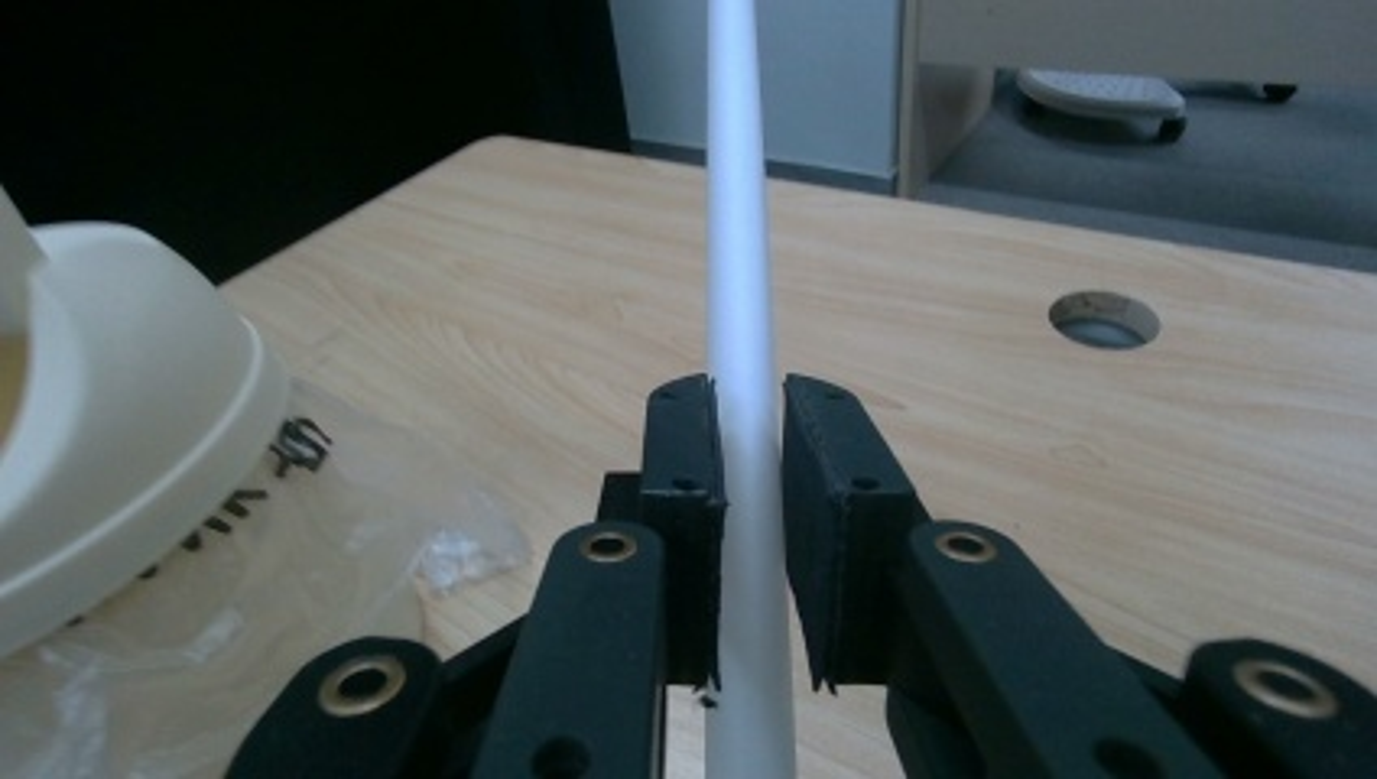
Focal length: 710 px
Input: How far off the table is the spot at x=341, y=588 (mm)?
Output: Its height is 71 millimetres.
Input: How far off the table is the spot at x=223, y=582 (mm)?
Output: It's 100 millimetres up.
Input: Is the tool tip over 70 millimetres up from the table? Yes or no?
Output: Yes
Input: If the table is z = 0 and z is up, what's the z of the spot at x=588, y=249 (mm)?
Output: It's 0 millimetres up.
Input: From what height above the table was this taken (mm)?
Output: It's 234 millimetres up.
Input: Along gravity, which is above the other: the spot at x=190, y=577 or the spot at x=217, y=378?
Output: It's the spot at x=217, y=378.
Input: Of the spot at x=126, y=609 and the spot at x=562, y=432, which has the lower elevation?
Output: It's the spot at x=562, y=432.
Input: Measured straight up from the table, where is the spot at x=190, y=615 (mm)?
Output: Its height is 99 millimetres.
